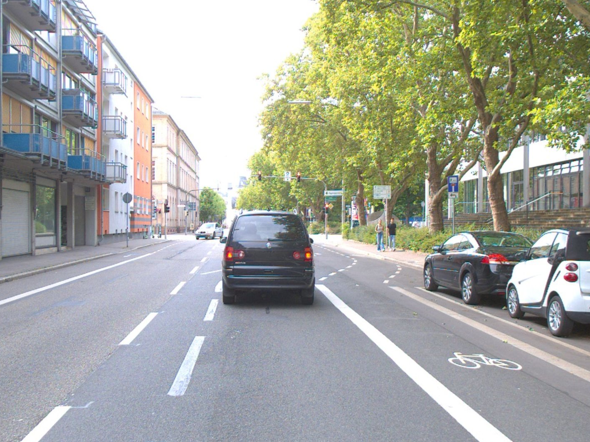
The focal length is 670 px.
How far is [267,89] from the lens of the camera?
1862 inches

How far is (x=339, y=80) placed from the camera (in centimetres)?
3549

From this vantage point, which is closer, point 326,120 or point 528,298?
point 528,298

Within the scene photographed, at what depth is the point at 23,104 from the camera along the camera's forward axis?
2655 cm

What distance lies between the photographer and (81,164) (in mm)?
32206

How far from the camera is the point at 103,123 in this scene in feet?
134

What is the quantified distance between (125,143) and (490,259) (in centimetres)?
3948

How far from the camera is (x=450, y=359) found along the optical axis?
780 cm

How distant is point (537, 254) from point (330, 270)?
10952 mm

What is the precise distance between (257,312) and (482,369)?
194 inches

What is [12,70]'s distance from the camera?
951 inches

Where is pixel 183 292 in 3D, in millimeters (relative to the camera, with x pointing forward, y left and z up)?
(14641, 2462, -1491)

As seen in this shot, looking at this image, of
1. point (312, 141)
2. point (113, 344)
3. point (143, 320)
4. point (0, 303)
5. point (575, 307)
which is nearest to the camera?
point (113, 344)

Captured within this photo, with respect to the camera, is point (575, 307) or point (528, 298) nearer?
point (575, 307)

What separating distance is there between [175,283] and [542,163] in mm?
39069

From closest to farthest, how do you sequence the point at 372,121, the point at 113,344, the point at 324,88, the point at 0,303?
the point at 113,344, the point at 0,303, the point at 372,121, the point at 324,88

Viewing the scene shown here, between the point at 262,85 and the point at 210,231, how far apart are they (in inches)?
662

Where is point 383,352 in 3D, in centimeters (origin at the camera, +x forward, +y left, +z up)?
(807, -105, -150)

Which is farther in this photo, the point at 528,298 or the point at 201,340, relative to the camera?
the point at 528,298

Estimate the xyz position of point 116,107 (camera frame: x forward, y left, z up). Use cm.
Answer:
(4539, 1222, 742)

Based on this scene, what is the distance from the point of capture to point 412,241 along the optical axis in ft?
110

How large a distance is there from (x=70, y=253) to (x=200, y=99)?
45.2 feet

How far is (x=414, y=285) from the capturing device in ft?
57.6
